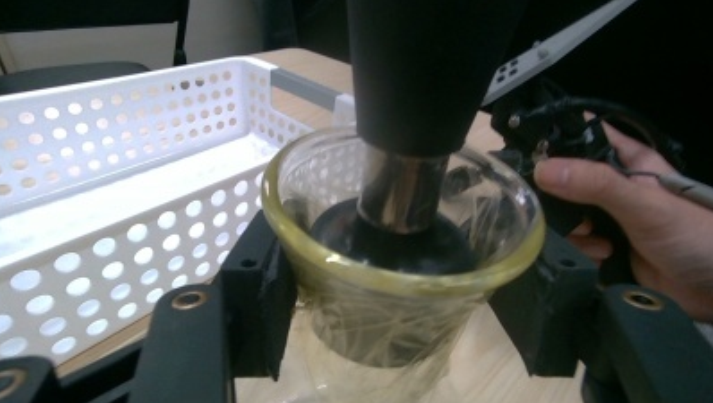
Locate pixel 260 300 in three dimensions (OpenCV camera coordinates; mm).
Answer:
(-18, 18, 71)

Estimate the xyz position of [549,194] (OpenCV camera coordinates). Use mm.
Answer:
(101, -4, 205)

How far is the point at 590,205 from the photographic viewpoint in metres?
0.21

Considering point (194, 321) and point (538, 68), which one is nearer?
point (194, 321)

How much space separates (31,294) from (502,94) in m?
0.23

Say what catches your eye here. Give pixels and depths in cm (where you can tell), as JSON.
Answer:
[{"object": "metal stem", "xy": [405, 178]}, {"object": "clear glass cup", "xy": [393, 330]}, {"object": "perforated basket", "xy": [106, 169], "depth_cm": 30.3}]

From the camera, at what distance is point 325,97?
0.31 metres

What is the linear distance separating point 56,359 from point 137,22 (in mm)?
971

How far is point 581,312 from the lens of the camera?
72mm

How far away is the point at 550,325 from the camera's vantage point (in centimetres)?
7.3

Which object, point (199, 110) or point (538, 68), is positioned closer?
point (538, 68)

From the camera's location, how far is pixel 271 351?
0.246 ft

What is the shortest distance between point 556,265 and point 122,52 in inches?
68.75

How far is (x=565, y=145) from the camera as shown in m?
0.21

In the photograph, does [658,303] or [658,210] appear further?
[658,210]

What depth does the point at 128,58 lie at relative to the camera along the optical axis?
1.47m

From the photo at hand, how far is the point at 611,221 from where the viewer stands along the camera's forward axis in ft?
0.69

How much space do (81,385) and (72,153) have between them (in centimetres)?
28.3
